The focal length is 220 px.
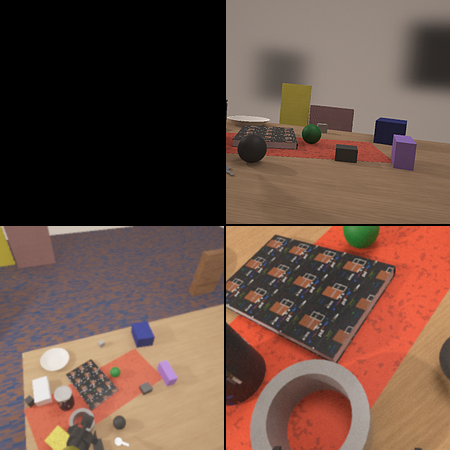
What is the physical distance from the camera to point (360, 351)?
0.266 m

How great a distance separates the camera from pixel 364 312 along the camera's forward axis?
27.9cm

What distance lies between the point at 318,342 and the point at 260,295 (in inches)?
5.03

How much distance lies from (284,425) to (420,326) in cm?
19.0

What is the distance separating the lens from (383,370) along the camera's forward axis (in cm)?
24.8

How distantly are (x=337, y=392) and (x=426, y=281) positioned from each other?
19.2cm

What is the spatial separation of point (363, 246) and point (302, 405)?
24.8 centimetres

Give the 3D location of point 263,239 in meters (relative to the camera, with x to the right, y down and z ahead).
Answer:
(-0.145, -0.191, 0.433)

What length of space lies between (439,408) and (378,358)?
8.0cm

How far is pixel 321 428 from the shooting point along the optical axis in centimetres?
22.8

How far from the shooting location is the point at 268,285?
1.088 ft

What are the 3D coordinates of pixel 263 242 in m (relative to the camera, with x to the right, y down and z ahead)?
(-0.144, -0.183, 0.428)

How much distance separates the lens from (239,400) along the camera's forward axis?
0.250 meters

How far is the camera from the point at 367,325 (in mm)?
283

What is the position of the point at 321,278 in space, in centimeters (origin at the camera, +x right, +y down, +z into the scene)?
(-2.4, -8.6, 31.8)

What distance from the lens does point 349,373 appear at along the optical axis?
20.1 centimetres

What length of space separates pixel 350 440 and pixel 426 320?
0.171 m

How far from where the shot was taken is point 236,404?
0.256 meters
